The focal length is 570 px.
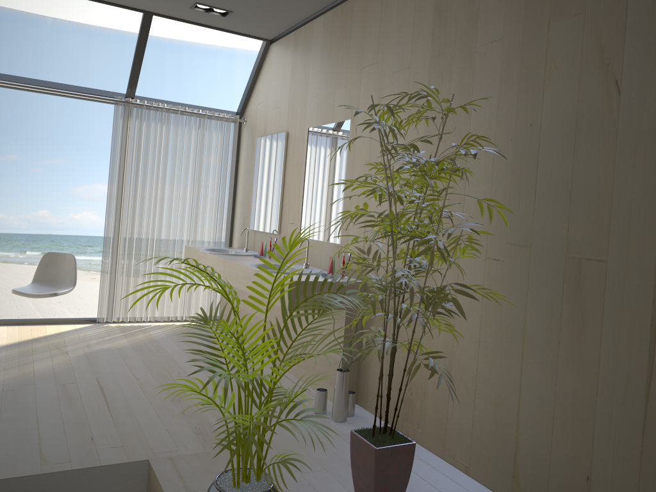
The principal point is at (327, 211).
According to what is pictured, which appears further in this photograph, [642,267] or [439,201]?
[439,201]

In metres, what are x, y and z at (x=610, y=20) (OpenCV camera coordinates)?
(1.09, -0.74, 2.20)

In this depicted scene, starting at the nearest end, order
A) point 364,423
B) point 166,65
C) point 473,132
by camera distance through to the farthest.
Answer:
point 473,132 < point 364,423 < point 166,65

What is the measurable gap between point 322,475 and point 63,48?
47.5 ft

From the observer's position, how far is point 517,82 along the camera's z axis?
260cm

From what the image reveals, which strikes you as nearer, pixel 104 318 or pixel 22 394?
pixel 22 394

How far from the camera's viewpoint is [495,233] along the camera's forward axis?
8.68ft

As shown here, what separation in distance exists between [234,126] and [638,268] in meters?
4.36

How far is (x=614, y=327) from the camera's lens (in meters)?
2.09

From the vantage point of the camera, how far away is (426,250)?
2.06m

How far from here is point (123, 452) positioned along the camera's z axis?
2639 millimetres

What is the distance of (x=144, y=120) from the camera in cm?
531

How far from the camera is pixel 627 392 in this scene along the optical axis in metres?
2.03

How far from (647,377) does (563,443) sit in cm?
48

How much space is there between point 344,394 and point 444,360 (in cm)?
67

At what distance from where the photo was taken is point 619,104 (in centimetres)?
214

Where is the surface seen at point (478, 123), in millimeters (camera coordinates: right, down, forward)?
(744, -434, 2796)

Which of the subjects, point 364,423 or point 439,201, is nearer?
point 439,201

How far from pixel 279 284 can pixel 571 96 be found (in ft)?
4.66

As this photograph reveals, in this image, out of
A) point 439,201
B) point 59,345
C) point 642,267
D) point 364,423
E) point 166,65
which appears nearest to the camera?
point 642,267

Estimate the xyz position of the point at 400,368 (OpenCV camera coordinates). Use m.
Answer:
(0.41, 0.89, 3.21)

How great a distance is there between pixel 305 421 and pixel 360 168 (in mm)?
2037

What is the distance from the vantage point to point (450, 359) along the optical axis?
285cm
